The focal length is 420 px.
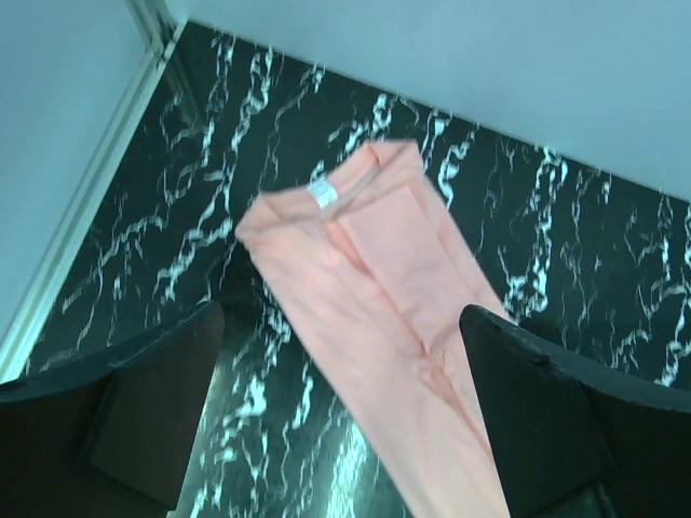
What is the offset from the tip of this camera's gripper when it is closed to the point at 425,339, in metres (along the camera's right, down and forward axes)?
(0.092, 0.068, 0.330)

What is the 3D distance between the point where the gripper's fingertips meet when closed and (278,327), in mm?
335

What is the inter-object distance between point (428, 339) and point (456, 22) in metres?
0.335

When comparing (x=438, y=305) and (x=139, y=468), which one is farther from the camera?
(x=438, y=305)

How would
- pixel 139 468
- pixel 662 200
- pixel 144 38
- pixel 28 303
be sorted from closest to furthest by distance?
pixel 139 468 → pixel 28 303 → pixel 144 38 → pixel 662 200

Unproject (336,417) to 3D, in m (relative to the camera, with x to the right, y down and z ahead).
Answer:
(-0.012, 0.169, 0.460)

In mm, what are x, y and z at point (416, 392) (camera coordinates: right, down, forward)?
(77, 145, 471)

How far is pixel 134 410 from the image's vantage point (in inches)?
3.54

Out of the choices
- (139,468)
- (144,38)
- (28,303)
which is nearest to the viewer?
(139,468)

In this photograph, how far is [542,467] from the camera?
3.63 inches

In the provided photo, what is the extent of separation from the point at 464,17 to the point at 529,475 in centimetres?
43.3

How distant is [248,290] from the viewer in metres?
0.475

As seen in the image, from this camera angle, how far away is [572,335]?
0.513 meters

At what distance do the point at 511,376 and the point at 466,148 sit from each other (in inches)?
19.00

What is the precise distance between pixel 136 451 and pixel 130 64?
0.537m

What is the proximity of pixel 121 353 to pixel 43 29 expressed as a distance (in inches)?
16.73

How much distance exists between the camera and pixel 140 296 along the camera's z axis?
0.460 meters

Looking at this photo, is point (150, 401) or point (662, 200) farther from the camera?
point (662, 200)

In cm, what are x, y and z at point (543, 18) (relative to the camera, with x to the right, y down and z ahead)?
(18.2, -22.6, 38.4)

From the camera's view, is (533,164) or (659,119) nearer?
(659,119)

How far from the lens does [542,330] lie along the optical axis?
1.673ft

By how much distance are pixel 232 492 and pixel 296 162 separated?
1.226 feet

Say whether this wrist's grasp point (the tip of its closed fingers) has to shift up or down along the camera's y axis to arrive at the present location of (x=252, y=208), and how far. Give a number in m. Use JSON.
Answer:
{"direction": "up", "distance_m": 0.082}

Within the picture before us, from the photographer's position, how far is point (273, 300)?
1.565 ft

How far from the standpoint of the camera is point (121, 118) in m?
0.496

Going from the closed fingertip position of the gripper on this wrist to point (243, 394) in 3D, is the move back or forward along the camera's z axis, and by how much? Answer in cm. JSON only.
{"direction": "forward", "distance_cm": 30.4}

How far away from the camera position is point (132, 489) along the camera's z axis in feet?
0.295
